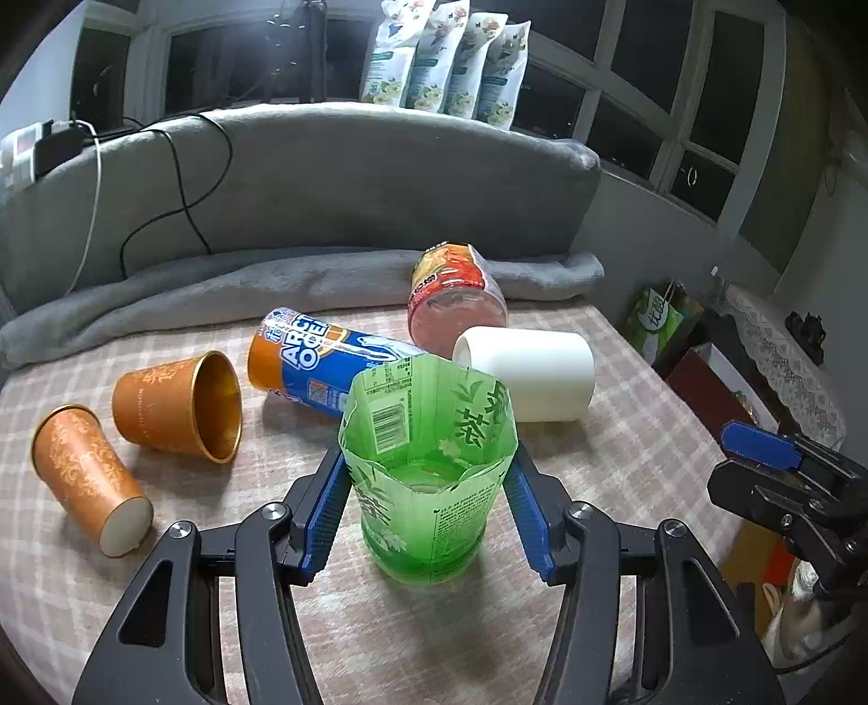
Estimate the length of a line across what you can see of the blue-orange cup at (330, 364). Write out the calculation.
Real span ≈ 5.6 cm
Endpoints: (318, 410), (341, 327)
Apparent span = sqrt((341 - 318)^2 + (410 - 327)^2) = 86 px
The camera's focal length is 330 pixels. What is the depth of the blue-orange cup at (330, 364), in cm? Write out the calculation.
Depth = focal length * real span / apparent span = 330 * 5.6 / 86 = 21.5 cm
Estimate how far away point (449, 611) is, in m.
0.149
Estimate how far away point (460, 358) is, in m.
0.246
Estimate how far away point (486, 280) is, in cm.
25.5
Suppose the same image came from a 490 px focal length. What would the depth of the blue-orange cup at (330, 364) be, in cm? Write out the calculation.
Depth = focal length * real span / apparent span = 490 * 5.6 / 86 = 31.9 cm
